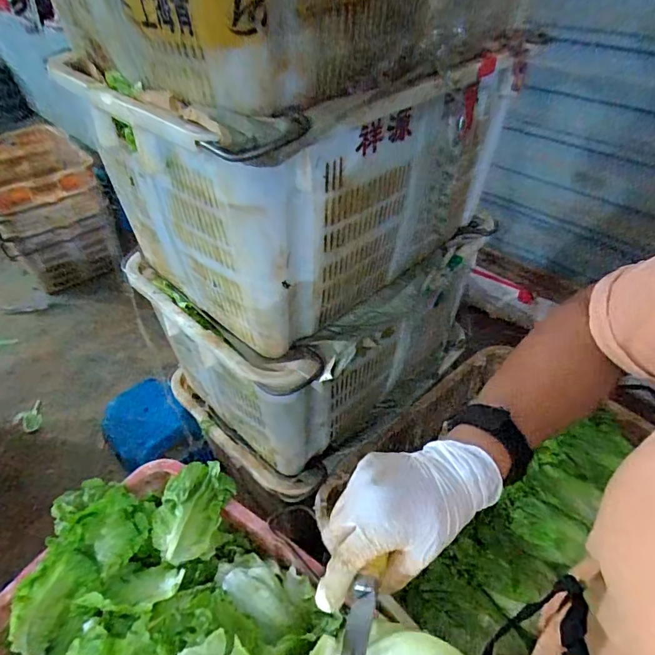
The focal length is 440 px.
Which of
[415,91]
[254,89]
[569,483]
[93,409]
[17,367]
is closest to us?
[254,89]

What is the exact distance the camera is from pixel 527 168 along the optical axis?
113.7 cm

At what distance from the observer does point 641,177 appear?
39.39 inches

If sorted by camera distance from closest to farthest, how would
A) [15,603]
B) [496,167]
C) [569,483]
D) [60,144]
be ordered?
[15,603], [569,483], [496,167], [60,144]

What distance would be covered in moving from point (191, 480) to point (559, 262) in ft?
3.478

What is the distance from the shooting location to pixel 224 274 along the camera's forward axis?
58.8 cm

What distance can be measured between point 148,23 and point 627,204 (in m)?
1.083

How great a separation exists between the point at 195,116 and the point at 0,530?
4.515 ft

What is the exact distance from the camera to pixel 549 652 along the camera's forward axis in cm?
36.8

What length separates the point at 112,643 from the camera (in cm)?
61.2

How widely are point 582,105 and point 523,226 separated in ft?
0.953

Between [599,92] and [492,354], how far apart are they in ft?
2.112

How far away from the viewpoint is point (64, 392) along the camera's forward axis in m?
1.583

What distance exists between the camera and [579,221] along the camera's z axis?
111.1 centimetres

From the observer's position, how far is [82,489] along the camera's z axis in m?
0.814

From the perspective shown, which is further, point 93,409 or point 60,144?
point 60,144

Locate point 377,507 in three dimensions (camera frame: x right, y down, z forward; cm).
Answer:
(3.3, 12.0, 29.6)

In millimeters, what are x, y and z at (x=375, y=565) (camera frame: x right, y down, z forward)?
(32, 155, 290)

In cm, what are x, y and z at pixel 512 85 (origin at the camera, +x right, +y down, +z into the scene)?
(28.6, -37.4, 68.8)

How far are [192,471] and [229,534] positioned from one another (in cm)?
13.8

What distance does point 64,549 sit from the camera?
74.7 centimetres

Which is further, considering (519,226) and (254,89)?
(519,226)

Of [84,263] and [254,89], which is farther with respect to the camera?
[84,263]
